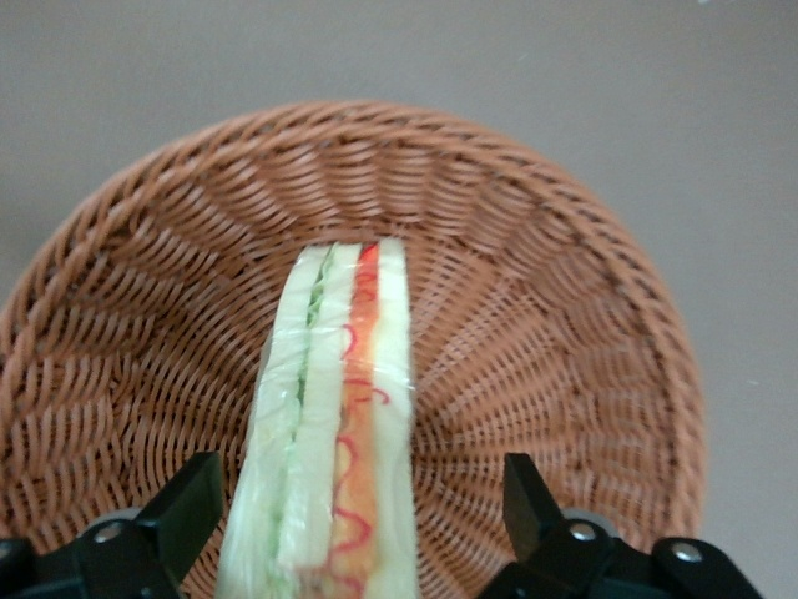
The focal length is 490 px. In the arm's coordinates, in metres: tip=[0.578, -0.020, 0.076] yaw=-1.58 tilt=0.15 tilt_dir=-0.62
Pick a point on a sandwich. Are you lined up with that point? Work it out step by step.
Sandwich: pixel (334, 438)
Spot straight below the gripper: (366, 460)
Offset right in the picture: about -0.009 m
Offset up in the picture: about 0.014 m
Picture right, in the arm's axes = (cos(yaw), sin(yaw)) = (cos(-1.58), sin(-1.58)) = (-0.009, -1.000)
Picture up, in the arm's axes = (-sin(yaw), cos(yaw)) = (1.000, -0.009)
Move = offset right * picture right + offset up * picture up = -0.009 * (-0.009, -1.000) + 0.014 * (1.000, -0.009) = (0.014, 0.009) m
Goal = tip + move = (0.578, -0.020) + (0.014, 0.009) = (0.592, -0.011) m
Distance to move = sqrt(0.014^2 + 0.009^2) = 0.017 m
Lined up (within 0.02 m)? 0.017 < 0.02, so yes
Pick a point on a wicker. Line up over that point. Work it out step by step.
Wicker: pixel (550, 311)
Spot straight below the gripper: (366, 460)
Offset right in the picture: about 0.091 m
Offset up in the picture: about 0.045 m
Picture right, in the arm's axes = (cos(yaw), sin(yaw)) = (cos(-1.58), sin(-1.58)) = (-0.009, -1.000)
Picture up, in the arm's axes = (-sin(yaw), cos(yaw)) = (1.000, -0.009)
Move = offset right * picture right + offset up * picture up = 0.091 * (-0.009, -1.000) + 0.045 * (1.000, -0.009) = (0.044, -0.091) m
Goal = tip + move = (0.578, -0.020) + (0.044, -0.091) = (0.622, -0.111) m
Distance to move = sqrt(0.044^2 + (-0.091)^2) = 0.101 m
Already lined up (within 0.02 m)? 0.101 >= 0.02, so no
